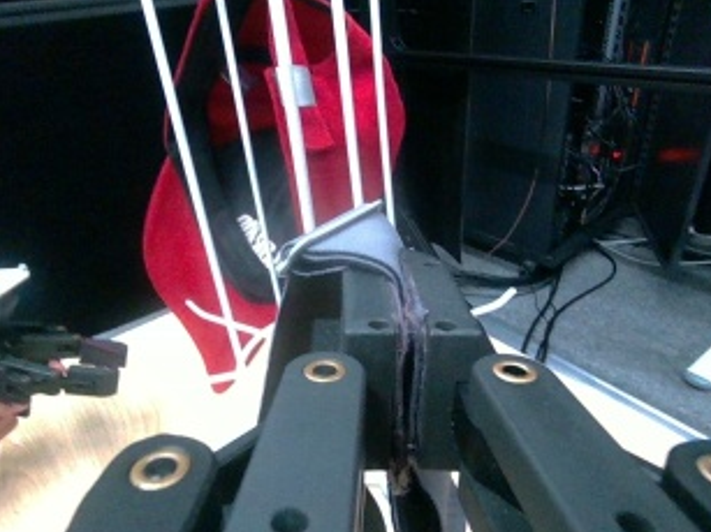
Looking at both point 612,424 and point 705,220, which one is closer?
point 612,424

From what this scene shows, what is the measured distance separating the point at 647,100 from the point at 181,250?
1866mm

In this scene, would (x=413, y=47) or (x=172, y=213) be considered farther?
(x=413, y=47)

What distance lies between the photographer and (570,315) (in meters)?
1.576

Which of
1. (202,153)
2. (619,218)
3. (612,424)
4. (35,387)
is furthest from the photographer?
(619,218)

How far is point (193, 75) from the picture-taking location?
1.072 feet

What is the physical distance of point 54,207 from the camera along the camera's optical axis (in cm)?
111.2

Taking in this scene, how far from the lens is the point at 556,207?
1.623 m

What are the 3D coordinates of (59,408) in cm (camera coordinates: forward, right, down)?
(53.1, -32.1, 15.4)

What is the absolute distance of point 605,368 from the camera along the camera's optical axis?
4.489 ft

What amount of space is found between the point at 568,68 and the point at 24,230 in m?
1.212

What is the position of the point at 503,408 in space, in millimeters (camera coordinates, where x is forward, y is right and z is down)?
(65, 19, 18)

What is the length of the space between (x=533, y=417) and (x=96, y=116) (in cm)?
125.1

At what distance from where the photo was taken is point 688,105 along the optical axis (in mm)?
1468

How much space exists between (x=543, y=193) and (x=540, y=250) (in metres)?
0.204

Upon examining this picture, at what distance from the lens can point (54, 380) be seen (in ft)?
1.280

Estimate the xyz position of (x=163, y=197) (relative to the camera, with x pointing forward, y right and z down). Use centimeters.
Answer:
(36.9, -14.3, -5.1)

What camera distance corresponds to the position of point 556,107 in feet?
4.813

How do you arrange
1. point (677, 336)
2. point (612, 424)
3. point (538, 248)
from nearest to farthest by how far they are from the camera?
point (612, 424) → point (677, 336) → point (538, 248)

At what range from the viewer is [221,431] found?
49.2 centimetres

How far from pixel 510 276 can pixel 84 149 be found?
4.449 ft

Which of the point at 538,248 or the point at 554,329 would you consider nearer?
the point at 554,329

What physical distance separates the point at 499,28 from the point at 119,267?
1.284 m
